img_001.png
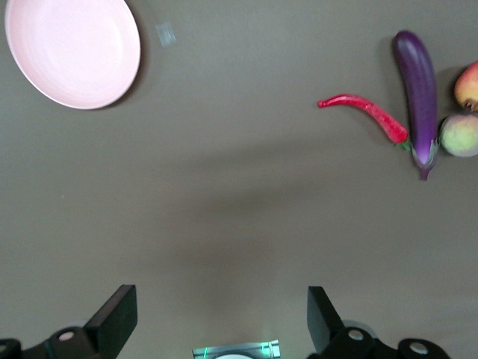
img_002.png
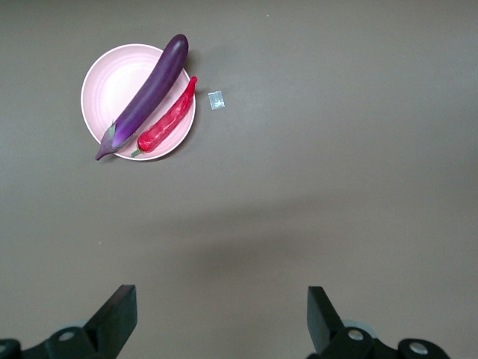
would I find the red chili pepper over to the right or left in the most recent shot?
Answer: left
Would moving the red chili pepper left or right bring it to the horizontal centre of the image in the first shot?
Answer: left
